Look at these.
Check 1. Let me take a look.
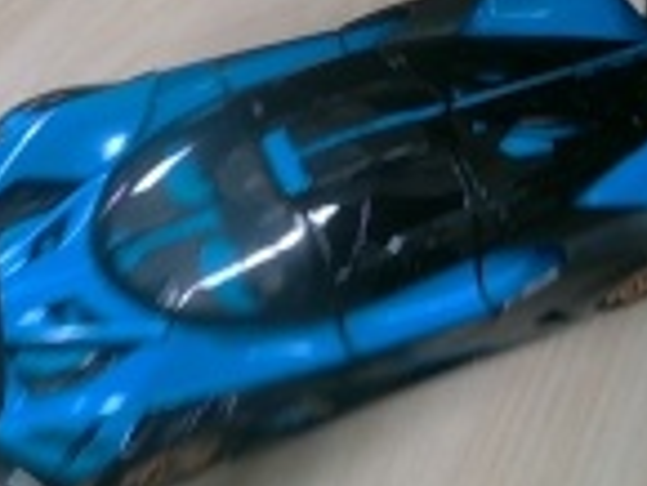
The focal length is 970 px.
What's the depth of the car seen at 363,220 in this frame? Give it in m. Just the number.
0.152
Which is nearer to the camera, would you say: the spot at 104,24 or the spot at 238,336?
spot at 238,336
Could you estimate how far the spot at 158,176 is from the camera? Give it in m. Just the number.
0.161
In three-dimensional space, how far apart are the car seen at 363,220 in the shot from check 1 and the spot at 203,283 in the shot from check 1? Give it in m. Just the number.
0.027
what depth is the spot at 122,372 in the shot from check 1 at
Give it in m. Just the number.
0.145
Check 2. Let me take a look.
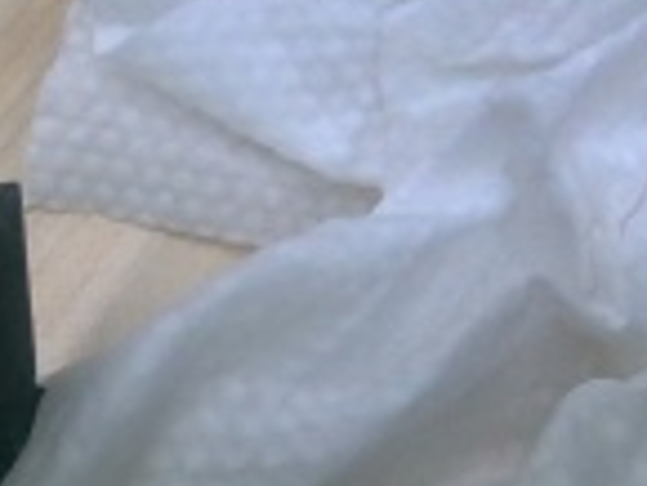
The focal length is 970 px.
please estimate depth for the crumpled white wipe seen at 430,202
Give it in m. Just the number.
0.116
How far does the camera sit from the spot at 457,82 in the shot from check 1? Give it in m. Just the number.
0.165
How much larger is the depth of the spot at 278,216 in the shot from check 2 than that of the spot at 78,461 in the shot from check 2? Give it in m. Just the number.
0.039
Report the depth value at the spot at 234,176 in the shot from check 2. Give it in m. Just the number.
0.136
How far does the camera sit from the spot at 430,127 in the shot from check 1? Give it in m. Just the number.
0.158
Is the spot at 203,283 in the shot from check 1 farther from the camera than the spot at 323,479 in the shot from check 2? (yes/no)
yes
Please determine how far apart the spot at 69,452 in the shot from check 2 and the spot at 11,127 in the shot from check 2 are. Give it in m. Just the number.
0.058
